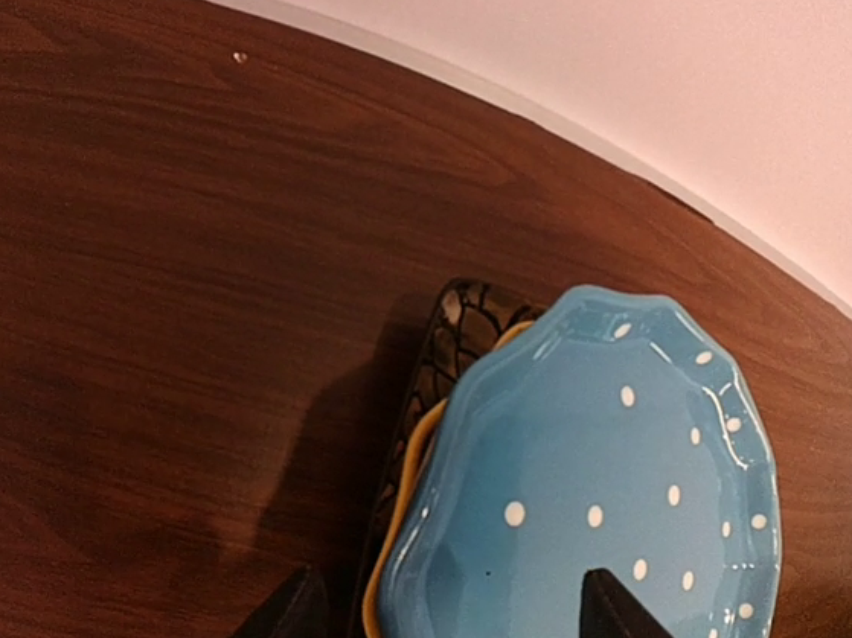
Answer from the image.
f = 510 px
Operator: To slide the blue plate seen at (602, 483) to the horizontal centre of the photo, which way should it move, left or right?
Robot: Left
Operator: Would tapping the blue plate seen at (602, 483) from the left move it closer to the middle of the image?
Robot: No
